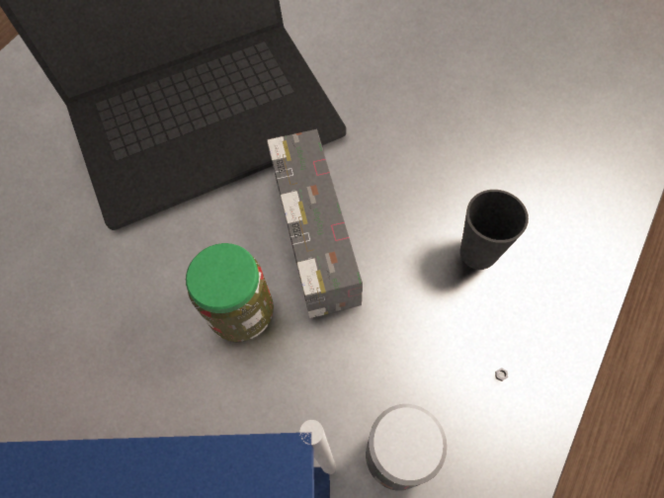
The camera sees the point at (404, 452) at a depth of 44.9 cm.
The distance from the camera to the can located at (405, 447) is 45.1 cm.
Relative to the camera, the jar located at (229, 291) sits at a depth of 53.2 cm.
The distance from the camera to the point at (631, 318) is 147.6 cm.
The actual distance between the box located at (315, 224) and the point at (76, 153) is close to 38.1 cm.
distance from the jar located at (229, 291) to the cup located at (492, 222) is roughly 31.9 cm
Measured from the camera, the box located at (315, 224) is 60.6 cm away.
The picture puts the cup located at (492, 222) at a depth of 63.8 cm.
